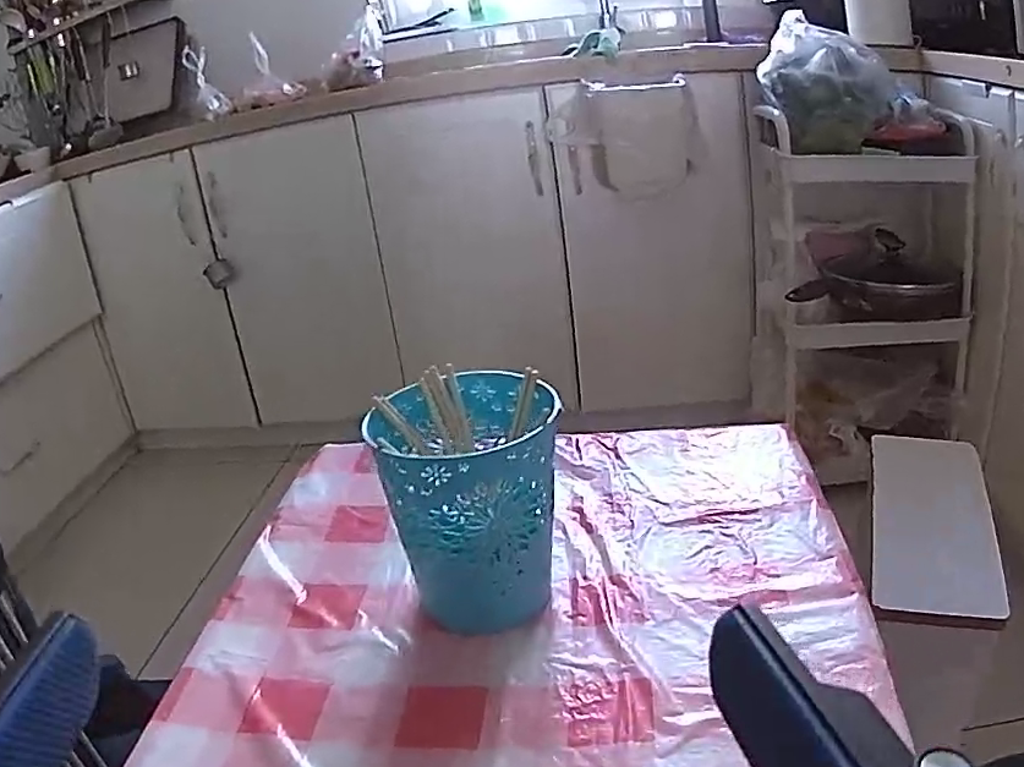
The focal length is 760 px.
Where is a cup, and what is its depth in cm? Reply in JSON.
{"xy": [470, 508], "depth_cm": 47.4}
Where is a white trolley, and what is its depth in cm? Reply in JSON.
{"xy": [879, 335], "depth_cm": 106.1}
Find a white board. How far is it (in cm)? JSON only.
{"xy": [935, 526], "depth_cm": 72.7}
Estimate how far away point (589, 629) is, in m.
0.51
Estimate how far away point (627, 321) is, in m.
1.43
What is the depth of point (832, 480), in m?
1.19
